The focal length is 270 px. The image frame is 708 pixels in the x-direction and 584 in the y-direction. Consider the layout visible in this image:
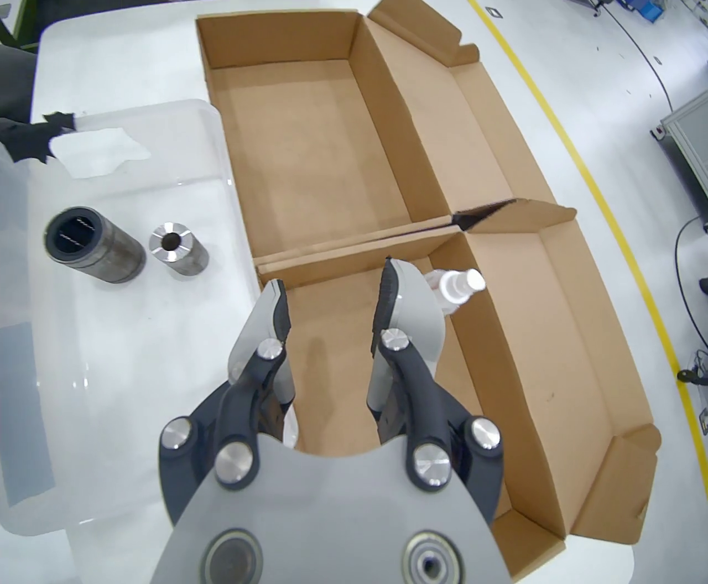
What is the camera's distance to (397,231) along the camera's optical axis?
0.859 ft

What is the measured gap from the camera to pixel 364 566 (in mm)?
43

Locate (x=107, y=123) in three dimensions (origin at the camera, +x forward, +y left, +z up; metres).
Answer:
(0.209, 0.202, 0.134)

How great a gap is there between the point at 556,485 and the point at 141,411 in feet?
1.326

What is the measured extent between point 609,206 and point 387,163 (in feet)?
5.935

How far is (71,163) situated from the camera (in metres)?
0.229

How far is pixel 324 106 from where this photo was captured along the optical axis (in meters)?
0.363

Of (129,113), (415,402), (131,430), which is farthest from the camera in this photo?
(131,430)

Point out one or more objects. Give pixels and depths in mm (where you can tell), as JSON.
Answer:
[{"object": "white bottle", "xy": [457, 285], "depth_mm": 191}, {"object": "black clip", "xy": [32, 137]}, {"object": "smaller silver bushing", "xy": [178, 249], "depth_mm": 237}, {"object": "dark cylindrical bearing", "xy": [94, 246], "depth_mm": 205}]

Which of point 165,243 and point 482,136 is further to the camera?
point 482,136

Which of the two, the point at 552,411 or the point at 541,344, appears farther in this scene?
the point at 541,344

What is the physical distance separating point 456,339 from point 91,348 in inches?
15.43

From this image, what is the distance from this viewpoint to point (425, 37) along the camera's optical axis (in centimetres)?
38.8

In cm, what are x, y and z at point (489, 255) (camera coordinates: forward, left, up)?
(28.5, -15.8, 2.8)

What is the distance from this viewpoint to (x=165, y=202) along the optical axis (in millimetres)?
295

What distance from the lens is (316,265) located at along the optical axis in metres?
0.251

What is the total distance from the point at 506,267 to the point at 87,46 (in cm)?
63.4

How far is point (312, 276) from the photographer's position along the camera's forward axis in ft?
0.901
